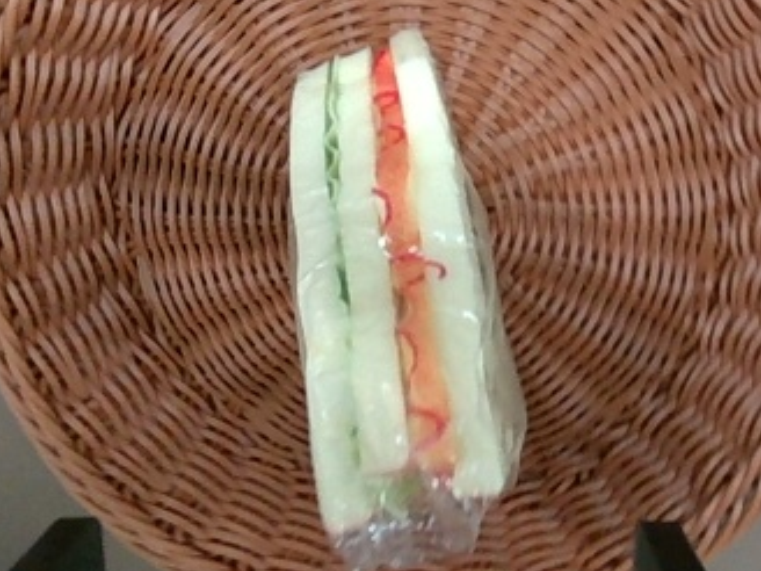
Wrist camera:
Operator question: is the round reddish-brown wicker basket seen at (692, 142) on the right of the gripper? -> Yep
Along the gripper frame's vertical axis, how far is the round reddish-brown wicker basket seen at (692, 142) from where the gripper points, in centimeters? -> 6.3 cm up.
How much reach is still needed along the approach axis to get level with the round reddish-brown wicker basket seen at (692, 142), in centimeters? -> 15.5 cm forward.
